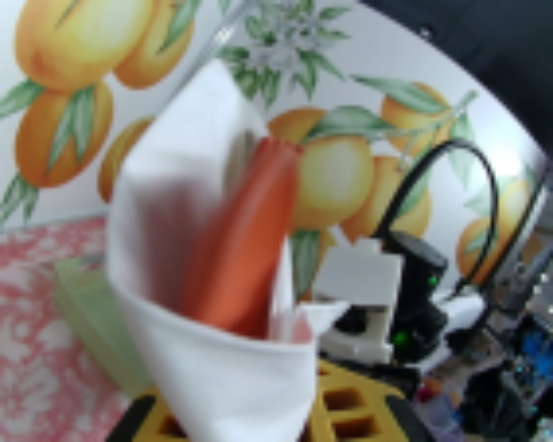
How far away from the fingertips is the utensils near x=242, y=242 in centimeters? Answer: 5.2cm.
